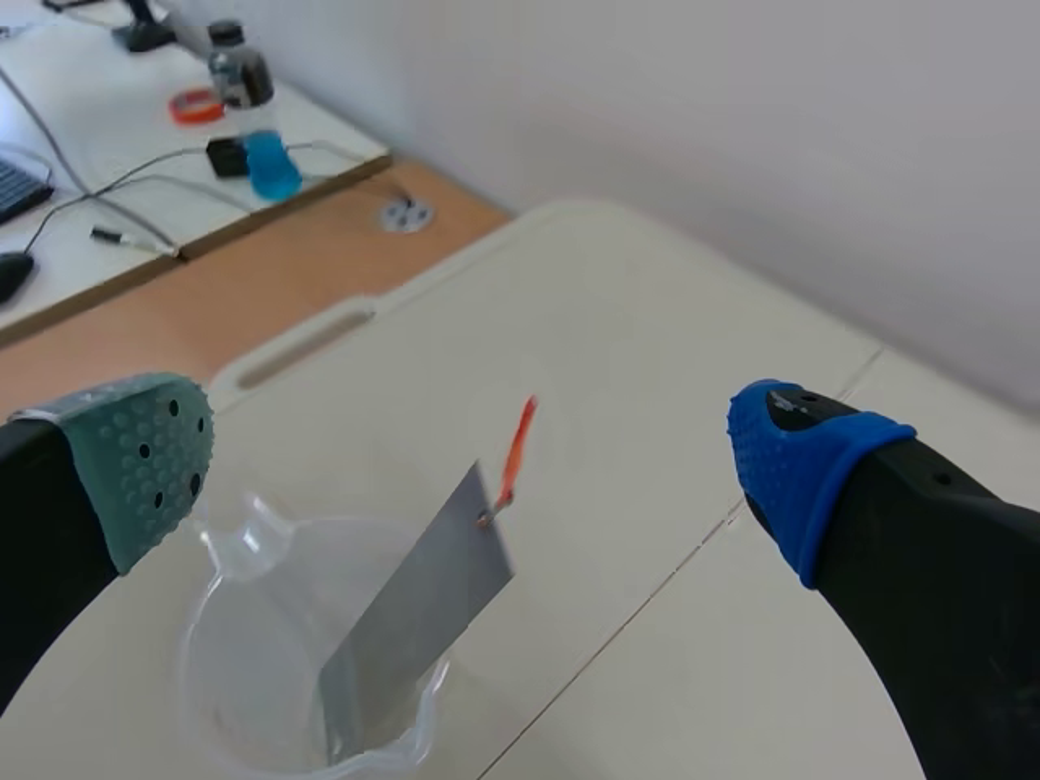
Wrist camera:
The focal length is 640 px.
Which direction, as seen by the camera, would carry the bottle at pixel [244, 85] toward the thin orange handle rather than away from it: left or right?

right

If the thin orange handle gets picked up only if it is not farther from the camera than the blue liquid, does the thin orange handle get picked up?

yes

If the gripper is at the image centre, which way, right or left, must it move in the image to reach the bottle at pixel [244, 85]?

left

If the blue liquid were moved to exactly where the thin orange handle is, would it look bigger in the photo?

yes

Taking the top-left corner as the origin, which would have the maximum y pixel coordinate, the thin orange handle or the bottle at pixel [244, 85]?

the thin orange handle

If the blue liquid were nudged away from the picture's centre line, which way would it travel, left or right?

left

